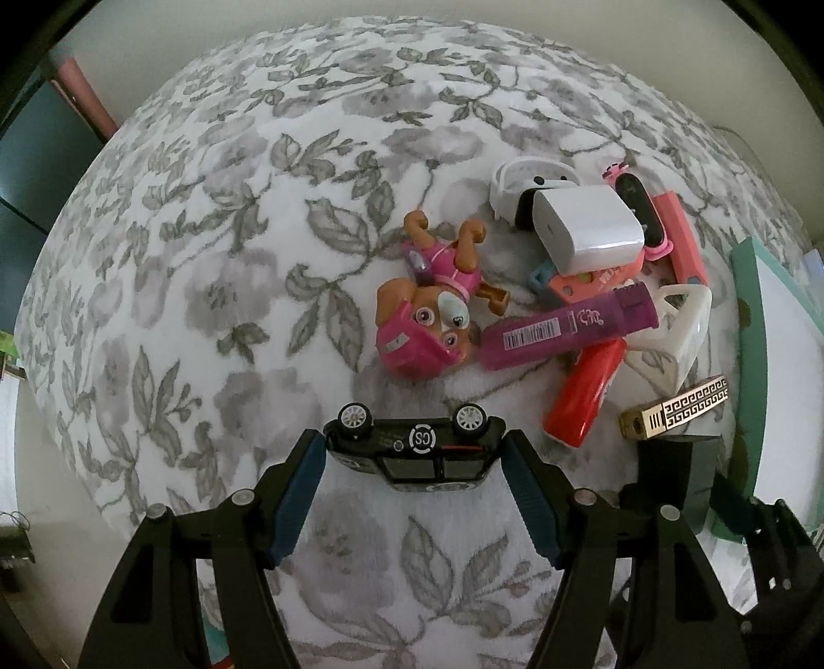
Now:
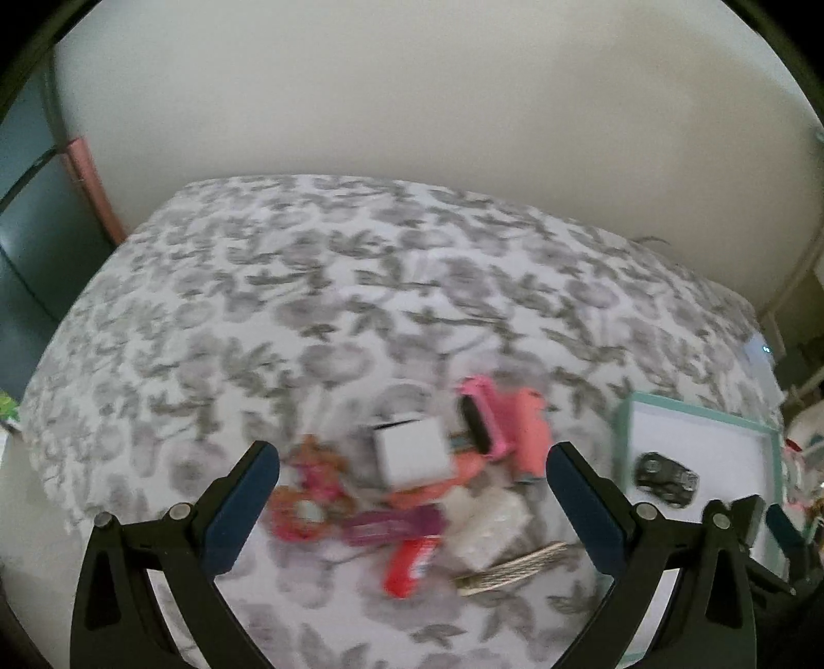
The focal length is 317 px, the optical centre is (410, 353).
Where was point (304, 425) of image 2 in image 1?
[402, 207]
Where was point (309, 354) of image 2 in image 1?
[398, 136]
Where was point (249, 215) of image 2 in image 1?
[289, 48]
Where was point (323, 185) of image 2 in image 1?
[377, 22]
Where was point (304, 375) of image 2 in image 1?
[394, 155]
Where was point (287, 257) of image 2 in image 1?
[349, 67]
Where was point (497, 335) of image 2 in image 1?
[618, 145]
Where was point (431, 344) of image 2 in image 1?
[551, 139]
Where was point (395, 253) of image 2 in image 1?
[484, 65]
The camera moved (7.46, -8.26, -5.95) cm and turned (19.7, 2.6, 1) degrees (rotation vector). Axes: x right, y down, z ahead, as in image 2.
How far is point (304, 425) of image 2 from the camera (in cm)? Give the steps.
Match in image 1: (402, 207)
Lens distortion: too large to triangulate
Estimated depth ≈ 24.8 cm
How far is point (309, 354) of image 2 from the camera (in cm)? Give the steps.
Match in image 1: (398, 136)
Lens distortion: too large to triangulate
Estimated depth ≈ 28.5 cm
